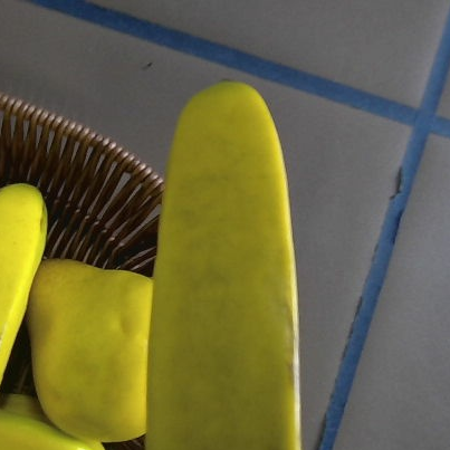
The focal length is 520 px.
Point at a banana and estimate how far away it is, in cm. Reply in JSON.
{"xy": [222, 388], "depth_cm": 9.7}
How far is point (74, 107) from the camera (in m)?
0.277
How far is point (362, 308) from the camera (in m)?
0.301
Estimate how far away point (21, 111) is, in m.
0.230
